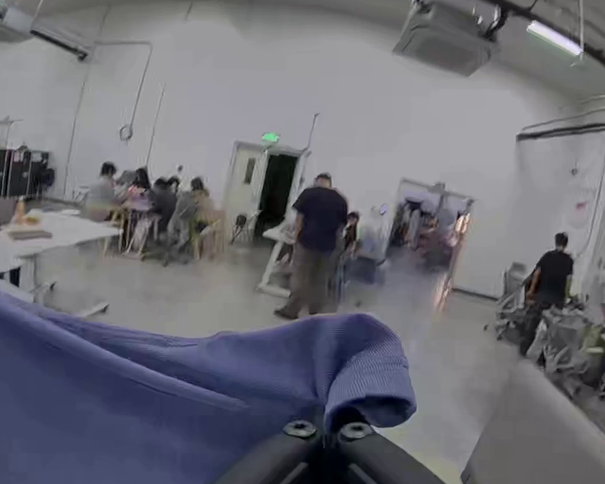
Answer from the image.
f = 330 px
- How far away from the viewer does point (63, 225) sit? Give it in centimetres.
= 232.3
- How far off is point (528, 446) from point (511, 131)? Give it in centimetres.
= 736.9
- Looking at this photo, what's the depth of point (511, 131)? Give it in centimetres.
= 615.9
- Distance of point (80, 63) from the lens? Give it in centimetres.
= 673.5
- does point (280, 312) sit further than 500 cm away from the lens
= no
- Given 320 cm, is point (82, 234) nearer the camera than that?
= yes
